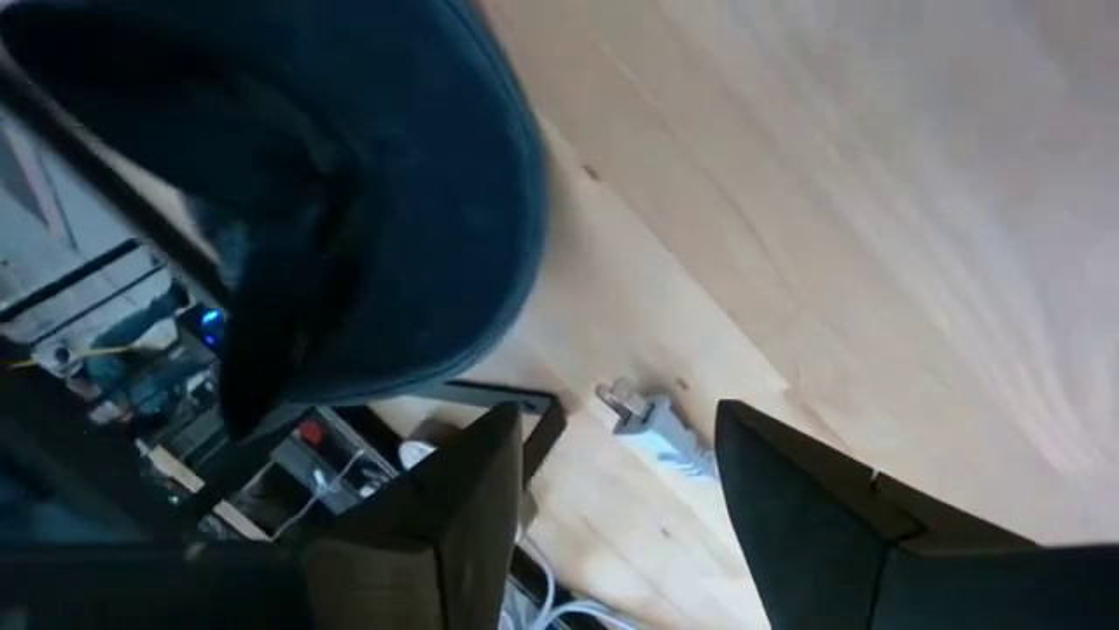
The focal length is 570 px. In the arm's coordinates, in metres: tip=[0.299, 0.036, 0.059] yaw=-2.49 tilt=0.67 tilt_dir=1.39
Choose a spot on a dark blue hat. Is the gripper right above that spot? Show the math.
Dark blue hat: pixel (334, 210)
Where the gripper would land: (733, 234)
Offset right in the image ≈ -0.142 m
Offset up in the image ≈ -0.029 m (measured parallel to the ground, though from here the point appears above the landing spot)
Image right, in the arm's axes = (cos(yaw), sin(yaw)) = (cos(-2.49), sin(-2.49)) = (-0.795, -0.606)
Image up, in the arm's axes = (-sin(yaw), cos(yaw)) = (0.606, -0.795)
Move = offset right × image right + offset up × image up = -0.142 × (-0.795, -0.606) + (-0.029) × (0.606, -0.795) = (0.095, 0.109) m
New position = tip + move = (0.299, 0.036) + (0.095, 0.109) = (0.394, 0.145) m
Distance to move = √(0.095² + 0.109²) = 0.145 m
Lined up (within 0.02 m)? 0.145 ≥ 0.02, so no
